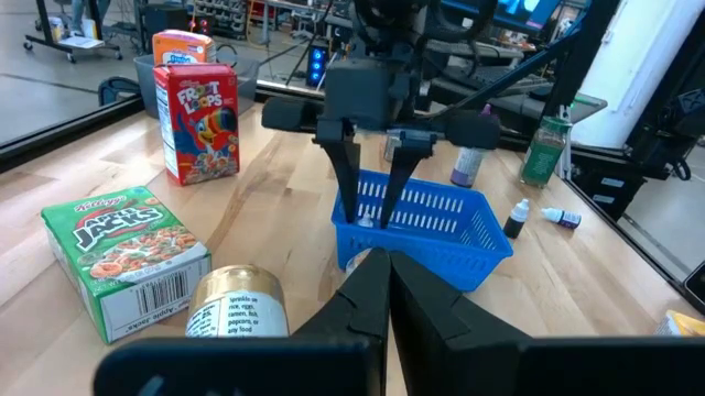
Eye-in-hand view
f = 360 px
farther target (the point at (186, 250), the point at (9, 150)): the point at (9, 150)
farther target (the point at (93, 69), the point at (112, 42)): the point at (112, 42)
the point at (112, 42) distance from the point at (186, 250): 426.2 cm
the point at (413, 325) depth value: 7.5 cm
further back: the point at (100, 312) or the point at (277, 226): the point at (277, 226)
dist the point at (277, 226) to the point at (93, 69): 359.2 cm
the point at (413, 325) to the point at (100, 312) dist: 24.3 cm
